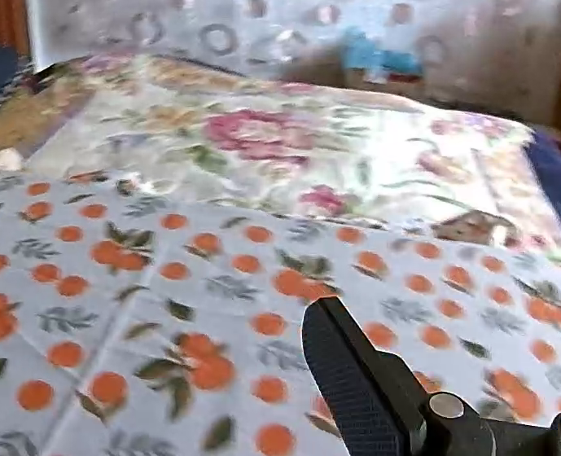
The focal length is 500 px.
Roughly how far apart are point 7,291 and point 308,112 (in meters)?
1.089

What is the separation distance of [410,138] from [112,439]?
3.878 ft

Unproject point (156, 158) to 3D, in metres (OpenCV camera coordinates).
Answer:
(-0.261, -0.147, 1.057)

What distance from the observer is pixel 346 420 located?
110 millimetres

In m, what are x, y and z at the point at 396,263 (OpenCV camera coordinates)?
(0.119, 0.036, 0.510)

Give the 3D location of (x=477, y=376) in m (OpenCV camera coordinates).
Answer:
(0.175, 0.125, 0.405)

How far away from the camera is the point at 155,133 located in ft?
3.772

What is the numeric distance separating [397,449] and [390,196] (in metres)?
1.024

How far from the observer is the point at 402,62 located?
1.974 meters

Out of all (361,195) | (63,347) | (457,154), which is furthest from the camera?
(457,154)

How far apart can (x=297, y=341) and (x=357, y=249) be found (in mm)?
139

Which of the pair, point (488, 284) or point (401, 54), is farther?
point (401, 54)

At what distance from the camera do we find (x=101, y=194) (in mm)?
538

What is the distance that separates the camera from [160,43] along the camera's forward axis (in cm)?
208.0

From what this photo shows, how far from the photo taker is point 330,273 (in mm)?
486

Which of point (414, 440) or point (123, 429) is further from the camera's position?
point (123, 429)

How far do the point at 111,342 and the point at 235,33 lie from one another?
189.2 centimetres

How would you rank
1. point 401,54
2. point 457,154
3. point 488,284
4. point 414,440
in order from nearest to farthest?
point 414,440
point 488,284
point 457,154
point 401,54

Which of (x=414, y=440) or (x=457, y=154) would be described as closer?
(x=414, y=440)

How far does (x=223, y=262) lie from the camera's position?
1.567 feet

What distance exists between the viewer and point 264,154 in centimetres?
115.6

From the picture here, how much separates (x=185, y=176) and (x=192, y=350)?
0.664 metres

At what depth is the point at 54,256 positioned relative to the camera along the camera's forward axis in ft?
1.469
